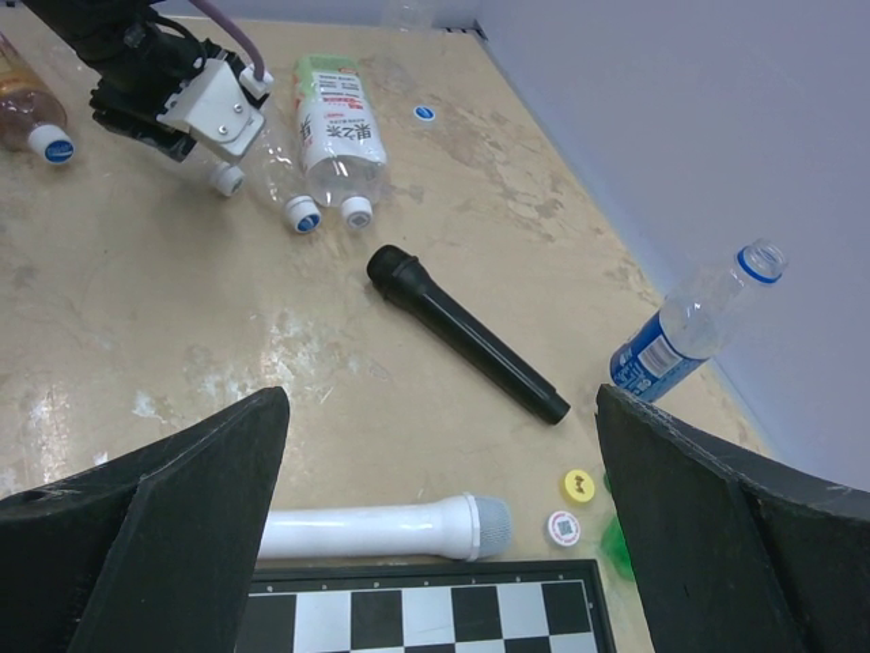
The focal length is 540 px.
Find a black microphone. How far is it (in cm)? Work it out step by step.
Position in the image: (397, 272)
Opposite edges: (375, 253), (554, 424)
Size in the image = √((554 − 375)² + (424 − 253)²) = 248 px
Actual size ≈ 23.1 cm
Distance from the camera = focal length × actual size ÷ size in the image = 540 × 23.1 ÷ 248 = 50.3 cm
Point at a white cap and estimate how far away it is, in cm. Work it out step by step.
Position in the image: (49, 142)
Opposite edges: (40, 155), (63, 132)
Size in the image = √((63 − 40)² + (155 − 132)²) = 33 px
Actual size ≈ 2.9 cm
Distance from the camera = focal length × actual size ÷ size in the image = 540 × 2.9 ÷ 33 = 47.5 cm
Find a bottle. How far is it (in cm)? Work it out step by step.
Position in the image: (696, 320)
Opposite edges: (672, 293), (724, 345)
Size in the image = √((724 − 672)² + (345 − 293)²) = 74 px
Actual size ≈ 5.3 cm
Distance from the camera = focal length × actual size ÷ size in the image = 540 × 5.3 ÷ 74 = 38.7 cm
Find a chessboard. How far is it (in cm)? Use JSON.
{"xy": [479, 606], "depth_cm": 37.9}
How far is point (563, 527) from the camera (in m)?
0.440
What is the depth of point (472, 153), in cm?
70.0
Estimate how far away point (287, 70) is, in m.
0.688
